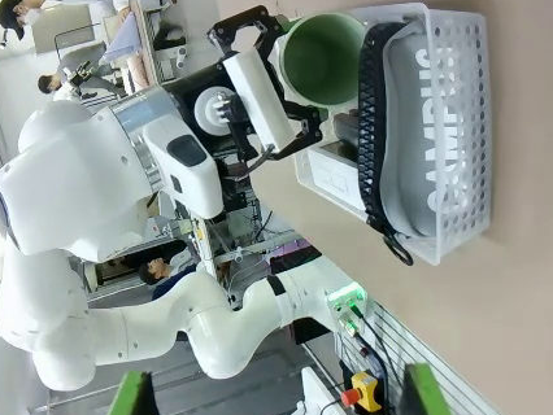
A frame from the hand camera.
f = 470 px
the spot at pixel (342, 218) depth (from camera) (cm) = 71.2
the spot at pixel (335, 123) depth from viewpoint (cm) = 60.6
farther of the spot at pixel (449, 151) and the spot at pixel (551, 1) = spot at pixel (449, 151)
the spot at pixel (44, 174)-the spot at pixel (384, 405) closer to camera = spot at pixel (44, 174)
3D dist the spot at pixel (551, 1) to the spot at pixel (342, 218) (cm) = 48.0
Distance (the spot at pixel (322, 398), the spot at pixel (449, 151)) (cm) = 97.2
